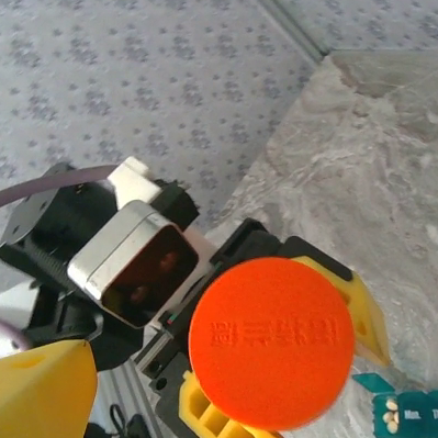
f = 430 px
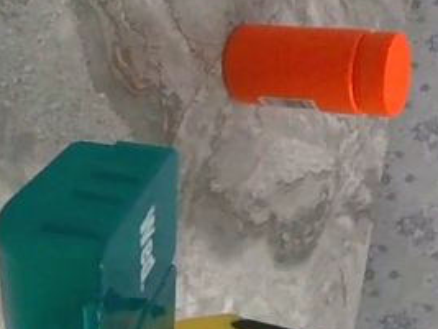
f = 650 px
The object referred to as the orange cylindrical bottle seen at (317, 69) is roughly 0.119 metres long.
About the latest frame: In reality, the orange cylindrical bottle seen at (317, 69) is 0.049 metres wide.
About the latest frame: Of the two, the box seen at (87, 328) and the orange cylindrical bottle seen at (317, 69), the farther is the orange cylindrical bottle.
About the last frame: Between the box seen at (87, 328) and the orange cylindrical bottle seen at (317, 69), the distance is 0.289 metres.
